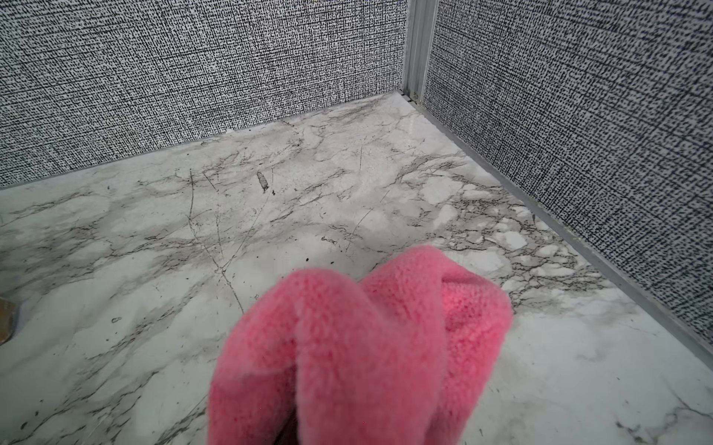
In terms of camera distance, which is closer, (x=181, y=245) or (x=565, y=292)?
(x=565, y=292)

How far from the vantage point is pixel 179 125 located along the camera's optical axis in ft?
1.375

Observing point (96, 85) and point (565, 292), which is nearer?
point (565, 292)

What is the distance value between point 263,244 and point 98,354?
167mm

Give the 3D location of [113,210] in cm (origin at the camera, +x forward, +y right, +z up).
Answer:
(34.3, -32.3, 0.7)

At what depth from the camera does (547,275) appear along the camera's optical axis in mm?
243

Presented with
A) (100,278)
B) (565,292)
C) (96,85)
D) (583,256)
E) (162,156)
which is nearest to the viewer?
(565,292)

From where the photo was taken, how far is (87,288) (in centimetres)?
26.7

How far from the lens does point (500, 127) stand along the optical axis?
39.2cm

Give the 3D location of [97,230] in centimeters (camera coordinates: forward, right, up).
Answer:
(32.1, -32.3, -1.7)

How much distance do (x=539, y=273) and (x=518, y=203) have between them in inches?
3.63

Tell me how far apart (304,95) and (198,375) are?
40.7 centimetres

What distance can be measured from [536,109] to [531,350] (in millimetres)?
291

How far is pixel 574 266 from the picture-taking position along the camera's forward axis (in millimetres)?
247

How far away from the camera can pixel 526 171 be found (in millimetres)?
373

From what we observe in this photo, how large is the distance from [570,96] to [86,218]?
0.636 m

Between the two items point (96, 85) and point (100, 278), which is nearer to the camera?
point (100, 278)

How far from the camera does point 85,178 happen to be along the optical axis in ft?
1.299

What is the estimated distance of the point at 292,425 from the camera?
78mm

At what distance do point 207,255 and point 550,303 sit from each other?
35.0cm

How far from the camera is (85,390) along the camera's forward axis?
20.6 centimetres

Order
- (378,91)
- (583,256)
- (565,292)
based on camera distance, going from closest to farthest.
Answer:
(565,292), (583,256), (378,91)

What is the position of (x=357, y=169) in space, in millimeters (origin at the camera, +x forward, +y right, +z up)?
(363, 15, 64)
